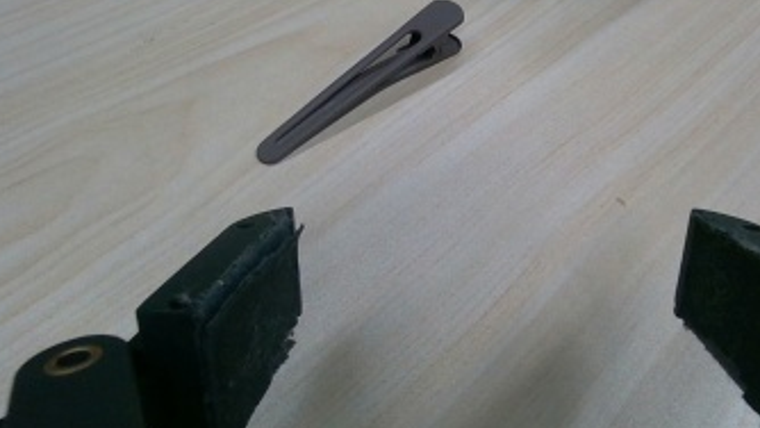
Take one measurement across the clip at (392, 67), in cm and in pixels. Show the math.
Real size ≈ 7.6 cm
Opposite edges: (274, 163), (462, 12)
Size in the image = √((462 - 274)² + (163 - 12)²) = 241 px
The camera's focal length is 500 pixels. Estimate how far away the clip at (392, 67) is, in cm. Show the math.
Depth = focal length · real size / size in the image = 500 · 7.6 / 241 = 15.8 cm
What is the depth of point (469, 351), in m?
0.120
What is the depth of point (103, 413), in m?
0.051
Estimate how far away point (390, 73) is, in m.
0.155
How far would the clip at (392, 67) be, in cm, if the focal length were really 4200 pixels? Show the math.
Depth = focal length · real size / size in the image = 4200 · 7.6 / 241 = 132.4 cm
